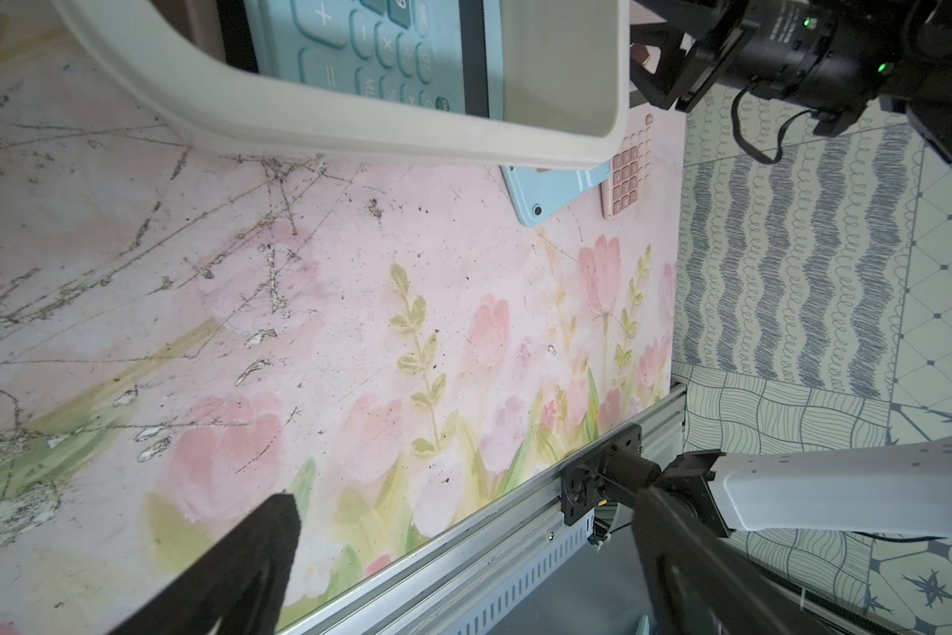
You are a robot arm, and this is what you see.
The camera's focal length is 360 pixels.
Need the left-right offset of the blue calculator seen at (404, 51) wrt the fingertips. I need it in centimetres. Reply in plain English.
My estimate is 3.2 centimeters left.
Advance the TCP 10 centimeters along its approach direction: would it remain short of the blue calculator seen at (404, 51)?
yes
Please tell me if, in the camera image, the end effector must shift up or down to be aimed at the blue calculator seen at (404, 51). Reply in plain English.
Needs to go up.
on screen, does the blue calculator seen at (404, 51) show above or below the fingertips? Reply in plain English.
The blue calculator seen at (404, 51) appears above the fingertips in the photo.
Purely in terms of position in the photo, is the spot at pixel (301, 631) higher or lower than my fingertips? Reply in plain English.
The spot at pixel (301, 631) is lower in the photo.
